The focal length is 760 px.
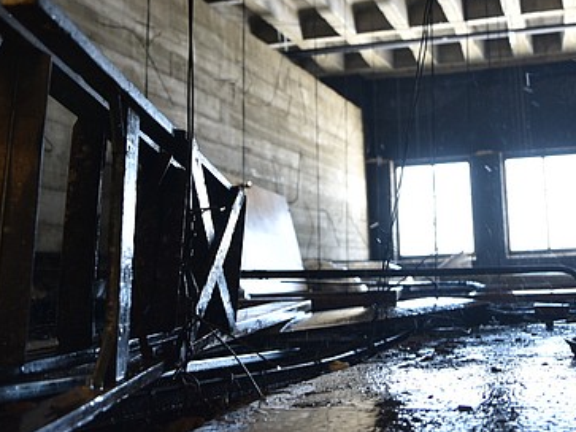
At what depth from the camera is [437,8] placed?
934 centimetres

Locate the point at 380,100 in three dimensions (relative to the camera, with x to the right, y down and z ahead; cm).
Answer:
(164, -206, 1330)

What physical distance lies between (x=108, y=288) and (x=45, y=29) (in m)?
0.70

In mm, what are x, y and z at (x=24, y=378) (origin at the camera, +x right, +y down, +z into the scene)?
(-663, 405, 1961)

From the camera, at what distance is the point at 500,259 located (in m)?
12.6

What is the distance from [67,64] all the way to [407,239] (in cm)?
1197

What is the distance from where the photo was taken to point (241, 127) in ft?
27.9

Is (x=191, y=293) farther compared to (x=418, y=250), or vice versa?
(x=418, y=250)

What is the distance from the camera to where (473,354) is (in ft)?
12.0

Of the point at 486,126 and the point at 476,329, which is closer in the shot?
the point at 476,329

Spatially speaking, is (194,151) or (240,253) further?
(240,253)

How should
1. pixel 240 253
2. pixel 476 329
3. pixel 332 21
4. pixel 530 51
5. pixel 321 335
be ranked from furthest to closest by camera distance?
pixel 530 51 > pixel 332 21 > pixel 476 329 > pixel 321 335 > pixel 240 253

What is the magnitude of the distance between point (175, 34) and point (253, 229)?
2001mm

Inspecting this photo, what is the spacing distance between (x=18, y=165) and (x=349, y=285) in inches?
230

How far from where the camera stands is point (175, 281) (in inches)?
115

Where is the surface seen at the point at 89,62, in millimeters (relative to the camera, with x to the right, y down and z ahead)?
(-544, -422, 2054)

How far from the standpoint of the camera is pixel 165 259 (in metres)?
2.87

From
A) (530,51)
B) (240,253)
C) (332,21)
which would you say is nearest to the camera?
(240,253)

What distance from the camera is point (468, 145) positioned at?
12908mm

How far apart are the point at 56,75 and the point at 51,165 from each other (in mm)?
3446

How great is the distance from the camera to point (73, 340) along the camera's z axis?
246 cm

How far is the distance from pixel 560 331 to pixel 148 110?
3405mm

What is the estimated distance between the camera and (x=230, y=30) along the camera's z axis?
27.8ft
